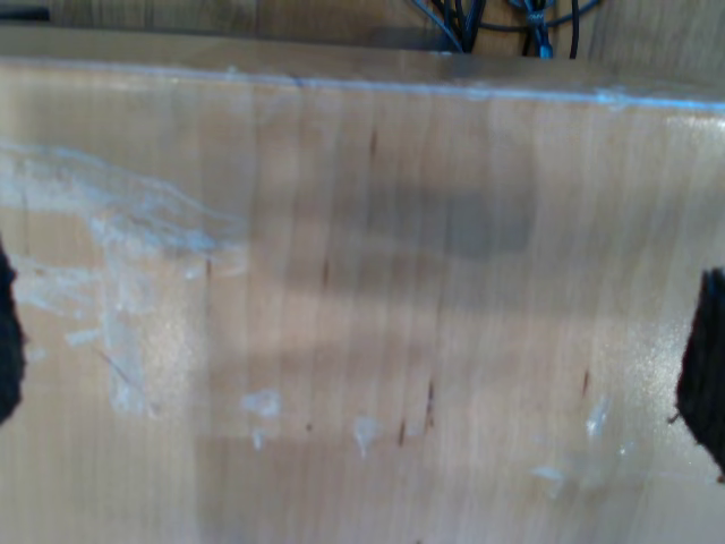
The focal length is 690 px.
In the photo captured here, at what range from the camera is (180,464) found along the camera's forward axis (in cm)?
11.7

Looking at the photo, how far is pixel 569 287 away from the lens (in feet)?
0.338

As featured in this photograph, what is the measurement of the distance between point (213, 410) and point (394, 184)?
1.89 inches

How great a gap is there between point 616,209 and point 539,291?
1.6cm

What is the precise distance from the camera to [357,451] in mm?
115

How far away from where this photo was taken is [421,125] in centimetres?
9.5

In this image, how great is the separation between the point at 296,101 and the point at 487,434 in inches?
2.38

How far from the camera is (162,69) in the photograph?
0.095 m

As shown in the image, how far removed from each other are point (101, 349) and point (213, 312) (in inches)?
0.77

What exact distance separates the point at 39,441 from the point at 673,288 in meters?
0.104

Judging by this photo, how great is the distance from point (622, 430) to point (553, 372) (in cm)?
1.6

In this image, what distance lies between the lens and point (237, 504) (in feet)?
0.392

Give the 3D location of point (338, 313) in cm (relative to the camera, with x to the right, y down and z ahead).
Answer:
(-0.5, 0.7, 10.6)

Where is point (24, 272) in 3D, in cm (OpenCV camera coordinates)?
(-5.3, 0.0, 10.6)

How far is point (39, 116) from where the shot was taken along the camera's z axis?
0.097 meters

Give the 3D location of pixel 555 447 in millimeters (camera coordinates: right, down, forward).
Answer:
(30, 29, 113)

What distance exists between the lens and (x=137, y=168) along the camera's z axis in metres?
0.099

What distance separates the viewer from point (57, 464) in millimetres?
118
